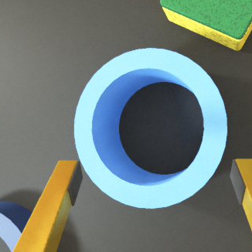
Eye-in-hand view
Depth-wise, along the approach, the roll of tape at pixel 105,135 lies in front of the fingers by 6.3 centimetres.
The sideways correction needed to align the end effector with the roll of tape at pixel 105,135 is 3.8 centimetres left.
